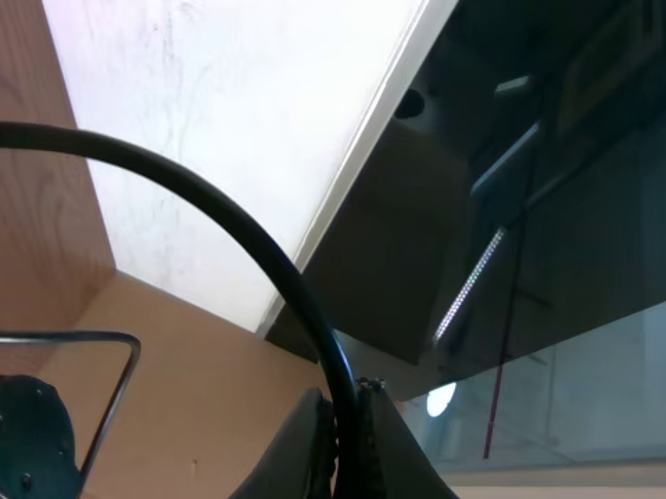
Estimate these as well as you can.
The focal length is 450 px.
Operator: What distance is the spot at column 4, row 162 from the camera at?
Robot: It's roughly 0.536 m from the lens.
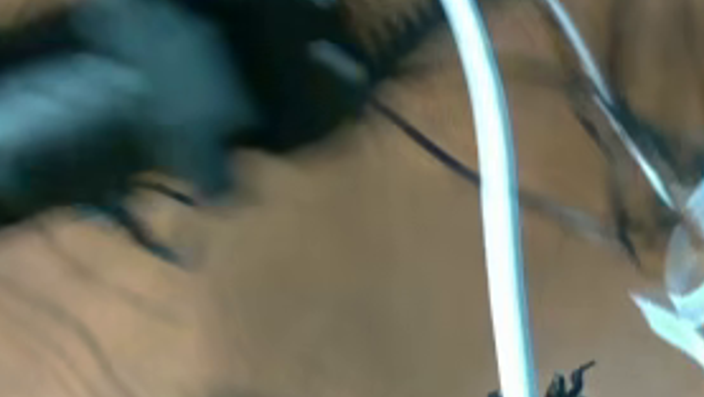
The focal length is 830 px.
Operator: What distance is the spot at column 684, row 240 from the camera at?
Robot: It's roughly 0.457 m from the lens.
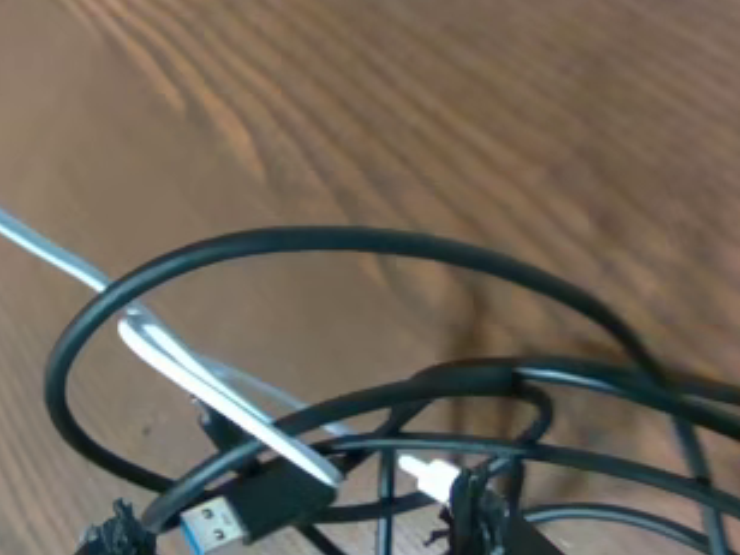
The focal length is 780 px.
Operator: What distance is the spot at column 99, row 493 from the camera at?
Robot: It's roughly 0.314 m from the lens.
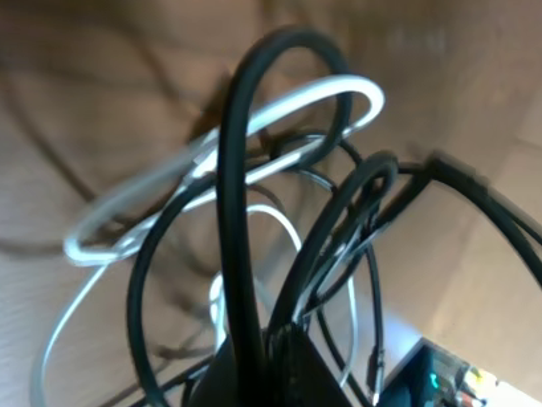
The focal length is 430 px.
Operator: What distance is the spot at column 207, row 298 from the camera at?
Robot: It's roughly 0.199 m from the lens.
